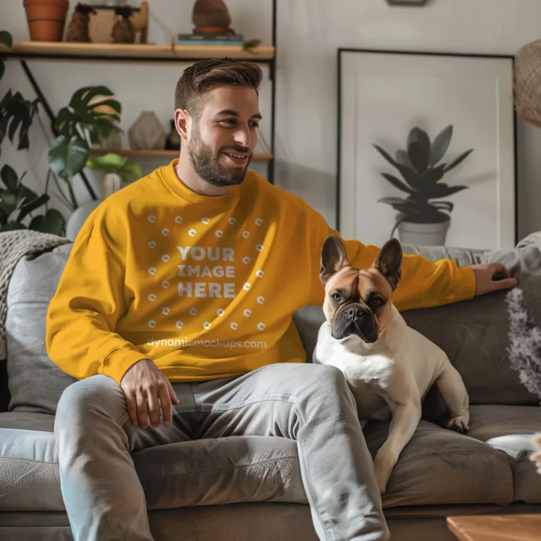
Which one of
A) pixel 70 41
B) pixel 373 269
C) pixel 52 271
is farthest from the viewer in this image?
pixel 70 41

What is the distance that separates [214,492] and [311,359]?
0.74 meters

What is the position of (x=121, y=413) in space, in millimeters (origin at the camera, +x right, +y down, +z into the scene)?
(-320, 308, 1549)

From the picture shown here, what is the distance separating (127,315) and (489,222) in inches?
93.8

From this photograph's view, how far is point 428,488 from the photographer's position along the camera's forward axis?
1575 mm

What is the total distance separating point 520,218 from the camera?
3795mm

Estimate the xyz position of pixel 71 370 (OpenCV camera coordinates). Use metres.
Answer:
(-0.49, 0.25, 1.78)

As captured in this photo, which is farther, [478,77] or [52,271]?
[478,77]

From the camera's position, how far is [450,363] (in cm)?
217

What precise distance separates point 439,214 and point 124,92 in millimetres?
1717

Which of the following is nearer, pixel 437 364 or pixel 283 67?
pixel 437 364

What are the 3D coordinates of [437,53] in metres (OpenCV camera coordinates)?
(0.86, -1.12, 3.71)

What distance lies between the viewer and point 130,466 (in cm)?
144

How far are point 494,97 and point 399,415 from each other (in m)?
2.48

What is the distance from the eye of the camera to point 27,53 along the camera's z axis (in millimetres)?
3574

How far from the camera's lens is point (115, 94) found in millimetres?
3635

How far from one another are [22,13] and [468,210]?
247 centimetres

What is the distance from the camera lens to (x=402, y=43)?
372 cm

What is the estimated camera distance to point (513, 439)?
1.72 m

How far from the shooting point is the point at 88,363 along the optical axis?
170 cm

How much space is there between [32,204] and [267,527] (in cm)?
230

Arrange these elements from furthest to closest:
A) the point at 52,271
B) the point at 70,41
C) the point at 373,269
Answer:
1. the point at 70,41
2. the point at 52,271
3. the point at 373,269

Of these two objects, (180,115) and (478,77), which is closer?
(180,115)
